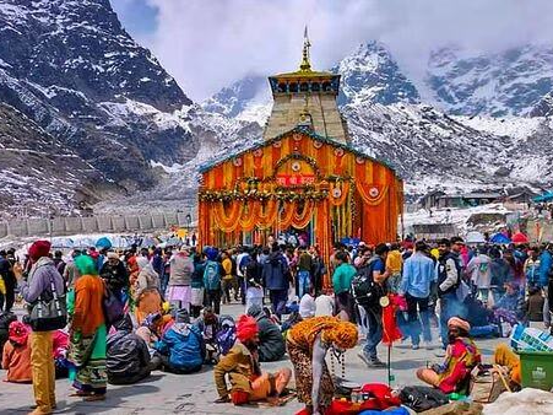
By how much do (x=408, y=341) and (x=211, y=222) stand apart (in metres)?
12.9

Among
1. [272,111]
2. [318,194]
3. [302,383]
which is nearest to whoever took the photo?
[302,383]

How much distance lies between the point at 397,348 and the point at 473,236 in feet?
64.2

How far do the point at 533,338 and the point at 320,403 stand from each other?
7.36 feet

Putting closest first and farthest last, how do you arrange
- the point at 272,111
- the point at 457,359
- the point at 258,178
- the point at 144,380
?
the point at 457,359 → the point at 144,380 → the point at 258,178 → the point at 272,111

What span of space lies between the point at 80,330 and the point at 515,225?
118 feet

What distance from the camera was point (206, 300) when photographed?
12.9m

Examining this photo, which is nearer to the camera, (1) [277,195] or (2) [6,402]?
(2) [6,402]

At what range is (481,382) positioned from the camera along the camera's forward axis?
22.7 ft

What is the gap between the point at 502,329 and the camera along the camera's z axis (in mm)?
10482

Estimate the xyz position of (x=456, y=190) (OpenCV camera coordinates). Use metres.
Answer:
(18.03, -1.66, 77.61)

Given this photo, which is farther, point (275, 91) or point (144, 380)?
point (275, 91)

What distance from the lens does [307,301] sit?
33.4 ft

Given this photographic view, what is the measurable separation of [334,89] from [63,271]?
24.6m

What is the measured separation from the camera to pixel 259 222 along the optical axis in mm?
21672

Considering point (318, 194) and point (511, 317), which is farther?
point (318, 194)

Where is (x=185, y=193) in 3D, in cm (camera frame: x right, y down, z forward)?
(-926, -144, 7919)

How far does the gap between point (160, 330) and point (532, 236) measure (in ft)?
103

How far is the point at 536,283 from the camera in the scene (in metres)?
12.3

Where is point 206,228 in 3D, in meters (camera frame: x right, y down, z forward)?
(-2.00, 0.61, 22.25)

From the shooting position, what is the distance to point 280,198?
69.9ft

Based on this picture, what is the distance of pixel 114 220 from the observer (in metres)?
44.4

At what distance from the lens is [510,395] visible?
5.29 meters
